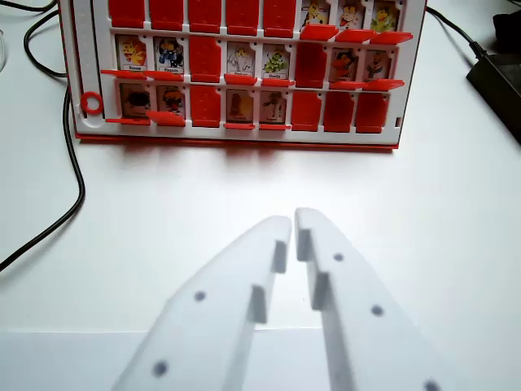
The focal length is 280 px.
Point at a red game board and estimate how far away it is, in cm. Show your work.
Location: (236, 136)
Opposite edges: (67, 75), (413, 75)
Apparent span = 413 - 67 = 346 px
Physical span: about 30.6 cm
Depth = focal length * physical span / apparent span = 280 * 30.6 / 346 = 24.8 cm
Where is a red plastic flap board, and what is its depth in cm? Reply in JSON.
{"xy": [241, 73], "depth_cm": 25.8}
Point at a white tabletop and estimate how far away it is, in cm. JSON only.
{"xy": [163, 211], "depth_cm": 24.1}
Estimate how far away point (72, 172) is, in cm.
25.0
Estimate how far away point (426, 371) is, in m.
0.05
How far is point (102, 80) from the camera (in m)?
0.25
